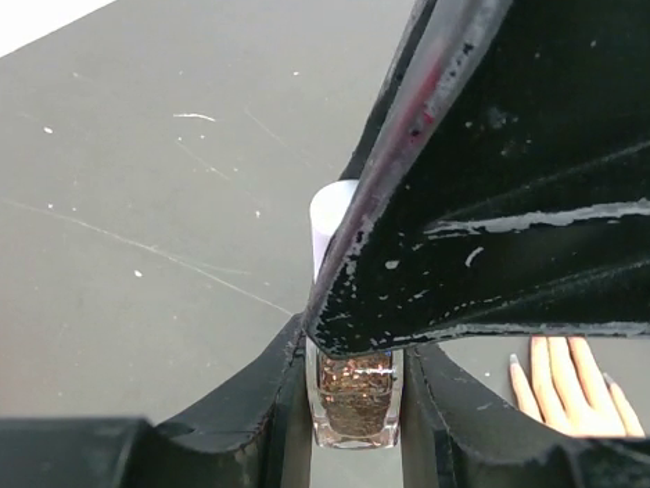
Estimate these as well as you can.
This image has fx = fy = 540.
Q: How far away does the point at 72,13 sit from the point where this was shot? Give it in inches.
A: around 24.5 inches
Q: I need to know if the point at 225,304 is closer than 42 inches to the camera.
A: yes
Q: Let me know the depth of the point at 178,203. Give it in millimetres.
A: around 494 millimetres
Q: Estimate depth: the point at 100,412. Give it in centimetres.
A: around 39.4 centimetres
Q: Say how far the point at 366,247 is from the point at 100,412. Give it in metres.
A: around 0.380 metres
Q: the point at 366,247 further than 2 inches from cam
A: yes
